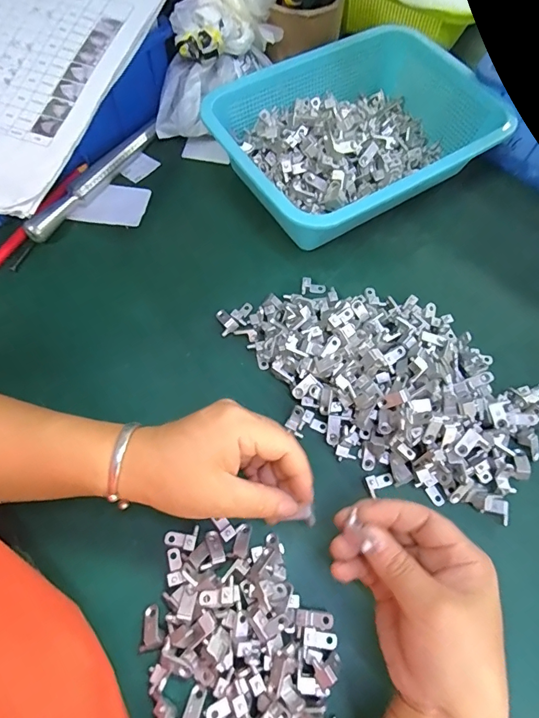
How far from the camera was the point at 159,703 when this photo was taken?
9.96 inches

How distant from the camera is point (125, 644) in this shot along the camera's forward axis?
271 mm

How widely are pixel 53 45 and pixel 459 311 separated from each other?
0.42 metres

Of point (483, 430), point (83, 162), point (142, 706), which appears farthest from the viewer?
point (83, 162)

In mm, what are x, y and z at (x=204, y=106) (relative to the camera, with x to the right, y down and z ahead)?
(-60, -232, 383)

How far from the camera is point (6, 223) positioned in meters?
0.41

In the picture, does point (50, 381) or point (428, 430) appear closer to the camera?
point (428, 430)

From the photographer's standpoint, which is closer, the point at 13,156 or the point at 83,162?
the point at 13,156

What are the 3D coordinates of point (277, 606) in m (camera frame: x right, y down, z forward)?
(0.005, 0.160, 0.271)

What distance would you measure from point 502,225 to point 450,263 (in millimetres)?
78

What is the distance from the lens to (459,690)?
203mm

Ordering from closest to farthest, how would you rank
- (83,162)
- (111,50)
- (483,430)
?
(483,430) < (111,50) < (83,162)

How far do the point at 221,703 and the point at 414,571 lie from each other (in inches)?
5.56

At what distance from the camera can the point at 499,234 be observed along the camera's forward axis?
430mm

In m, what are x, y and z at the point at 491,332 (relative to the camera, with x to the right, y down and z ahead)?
(0.204, -0.025, 0.383)

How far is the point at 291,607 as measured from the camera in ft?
0.91

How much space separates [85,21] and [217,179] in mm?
168

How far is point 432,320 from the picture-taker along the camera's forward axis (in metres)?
0.37

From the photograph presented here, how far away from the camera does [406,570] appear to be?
0.23 metres

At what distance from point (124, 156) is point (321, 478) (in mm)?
375

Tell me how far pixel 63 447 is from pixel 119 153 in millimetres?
323

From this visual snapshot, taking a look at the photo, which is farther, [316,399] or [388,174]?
[388,174]

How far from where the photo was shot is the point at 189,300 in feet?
1.25
